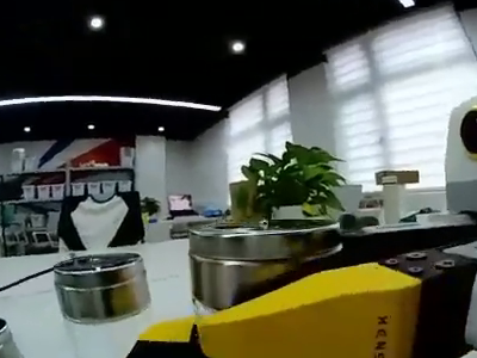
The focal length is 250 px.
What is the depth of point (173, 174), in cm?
520.7
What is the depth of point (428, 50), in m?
1.671
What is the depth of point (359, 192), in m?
1.373
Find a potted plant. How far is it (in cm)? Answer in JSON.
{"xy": [291, 180], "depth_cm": 84.0}
